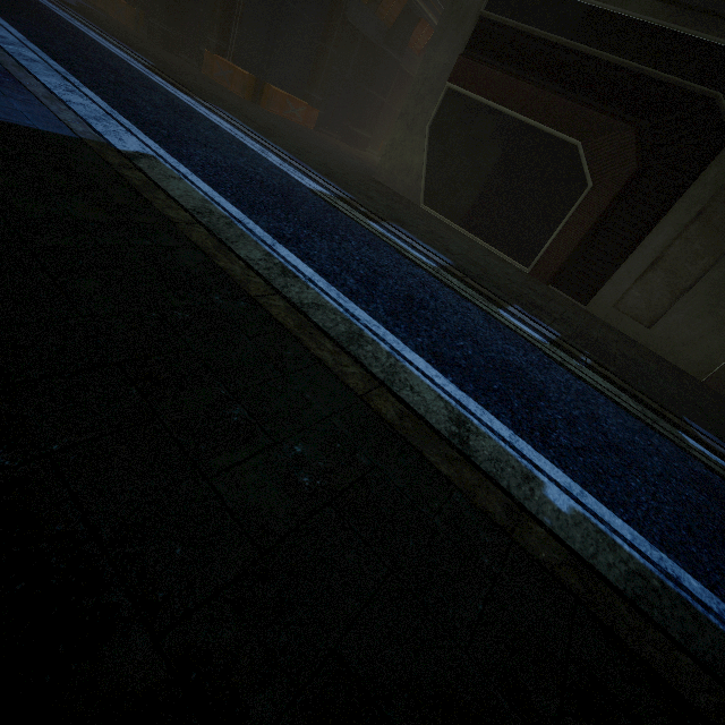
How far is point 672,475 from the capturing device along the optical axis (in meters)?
3.83

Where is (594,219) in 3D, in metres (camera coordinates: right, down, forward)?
(5.99, -3.71, 9.38)

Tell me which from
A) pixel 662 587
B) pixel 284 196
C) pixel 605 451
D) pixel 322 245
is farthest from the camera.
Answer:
pixel 284 196

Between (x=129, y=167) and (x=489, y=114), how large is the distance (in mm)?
10051

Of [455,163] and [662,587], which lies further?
[455,163]

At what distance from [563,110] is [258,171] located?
8104 mm

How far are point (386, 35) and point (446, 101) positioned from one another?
30.5 ft

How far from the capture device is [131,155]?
4438mm

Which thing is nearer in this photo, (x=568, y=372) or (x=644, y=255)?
(x=568, y=372)

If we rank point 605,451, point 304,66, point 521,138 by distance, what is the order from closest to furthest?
point 605,451, point 521,138, point 304,66

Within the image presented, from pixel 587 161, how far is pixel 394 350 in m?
9.40

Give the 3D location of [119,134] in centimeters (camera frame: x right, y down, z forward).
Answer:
(-321, -302, 479)

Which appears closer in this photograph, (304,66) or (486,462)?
(486,462)

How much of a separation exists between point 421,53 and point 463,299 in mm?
19780

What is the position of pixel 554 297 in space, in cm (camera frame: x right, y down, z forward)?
(490, -166, 925)

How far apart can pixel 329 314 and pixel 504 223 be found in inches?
367

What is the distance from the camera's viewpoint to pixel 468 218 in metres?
11.2

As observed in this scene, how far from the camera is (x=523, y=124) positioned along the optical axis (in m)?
9.84

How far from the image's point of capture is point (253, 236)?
13.2 feet

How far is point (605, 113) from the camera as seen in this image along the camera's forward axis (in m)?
8.80

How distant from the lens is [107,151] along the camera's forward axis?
13.4 feet

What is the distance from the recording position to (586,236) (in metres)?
9.56

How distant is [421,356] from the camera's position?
11.5ft
